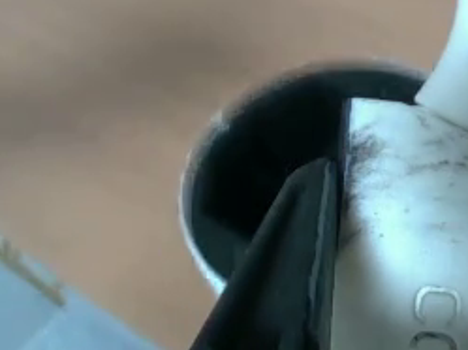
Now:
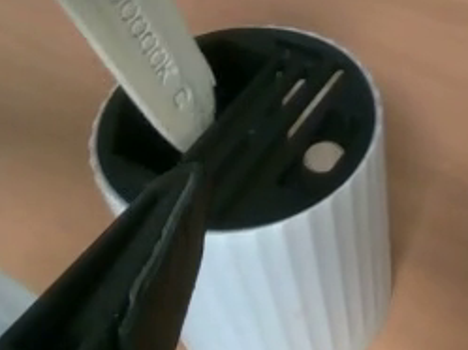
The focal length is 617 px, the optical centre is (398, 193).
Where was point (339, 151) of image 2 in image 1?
hidden
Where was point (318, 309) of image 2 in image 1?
out of view
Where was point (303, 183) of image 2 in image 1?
hidden
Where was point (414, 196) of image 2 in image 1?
out of view
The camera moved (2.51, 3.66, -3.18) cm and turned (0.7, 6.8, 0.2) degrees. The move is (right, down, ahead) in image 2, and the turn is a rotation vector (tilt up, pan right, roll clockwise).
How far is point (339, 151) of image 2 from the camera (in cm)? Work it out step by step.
Match in image 1: hidden, so can't triangulate
Depth by eye ≈ 30.4 cm
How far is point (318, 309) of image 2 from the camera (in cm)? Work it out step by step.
Match in image 1: out of view, so can't triangulate
Depth by eye ≈ 34.6 cm
